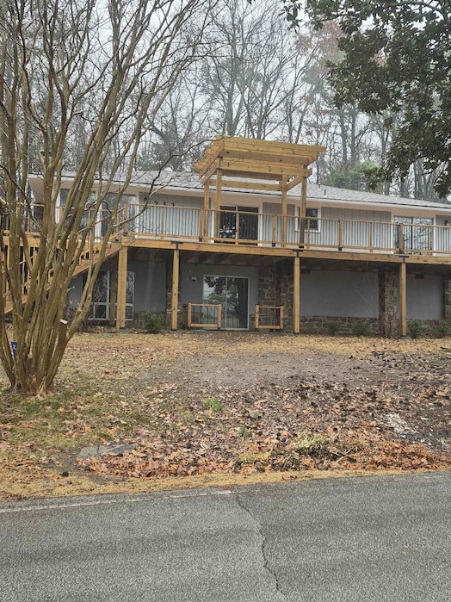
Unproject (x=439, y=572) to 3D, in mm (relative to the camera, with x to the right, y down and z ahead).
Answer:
(1259, 1595, 3047)

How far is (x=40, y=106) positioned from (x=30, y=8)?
6.63ft

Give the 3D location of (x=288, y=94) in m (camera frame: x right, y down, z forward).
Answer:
(3.27, -10.65, 26.65)

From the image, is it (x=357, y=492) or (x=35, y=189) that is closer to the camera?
(x=357, y=492)

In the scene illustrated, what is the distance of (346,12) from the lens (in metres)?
8.89

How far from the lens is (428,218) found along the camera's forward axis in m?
19.9

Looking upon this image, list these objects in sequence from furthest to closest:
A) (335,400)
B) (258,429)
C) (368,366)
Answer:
(368,366), (335,400), (258,429)

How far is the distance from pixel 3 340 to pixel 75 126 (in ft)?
18.4

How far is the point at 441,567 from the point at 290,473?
208 cm

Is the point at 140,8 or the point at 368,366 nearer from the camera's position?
the point at 140,8

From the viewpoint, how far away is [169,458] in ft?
17.8

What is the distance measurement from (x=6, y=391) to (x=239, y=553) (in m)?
4.82

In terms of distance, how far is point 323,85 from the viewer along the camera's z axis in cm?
2803

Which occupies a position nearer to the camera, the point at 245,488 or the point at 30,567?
the point at 30,567

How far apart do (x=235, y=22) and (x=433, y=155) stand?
14.4 metres

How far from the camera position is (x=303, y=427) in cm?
646

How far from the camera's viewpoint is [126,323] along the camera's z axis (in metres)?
16.6

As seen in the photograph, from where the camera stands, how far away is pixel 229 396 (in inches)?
299

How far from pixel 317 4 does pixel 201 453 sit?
7344 millimetres

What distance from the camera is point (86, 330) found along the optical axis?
573 inches

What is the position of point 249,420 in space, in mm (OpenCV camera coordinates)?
(304, 1529, 6636)

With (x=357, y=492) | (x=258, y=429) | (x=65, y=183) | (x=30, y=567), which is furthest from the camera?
(x=65, y=183)

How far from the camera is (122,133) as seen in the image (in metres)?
9.80
